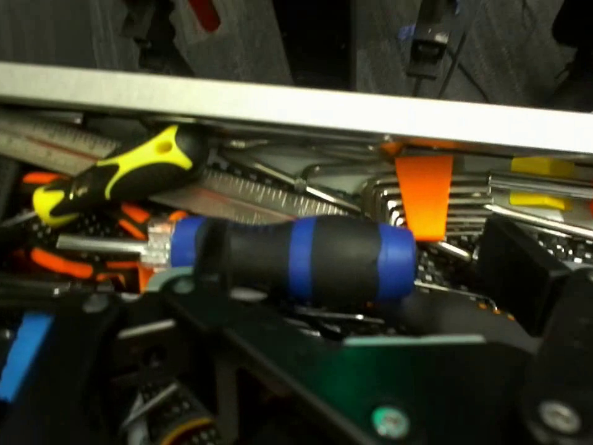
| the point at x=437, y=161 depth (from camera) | 9.1 inches |
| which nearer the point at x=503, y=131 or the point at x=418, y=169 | the point at x=503, y=131 |
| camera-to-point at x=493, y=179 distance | 9.0 inches |
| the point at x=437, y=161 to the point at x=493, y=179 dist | 1.2 inches |
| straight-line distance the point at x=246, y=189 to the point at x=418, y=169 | 3.5 inches |
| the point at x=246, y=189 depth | 9.3 inches |
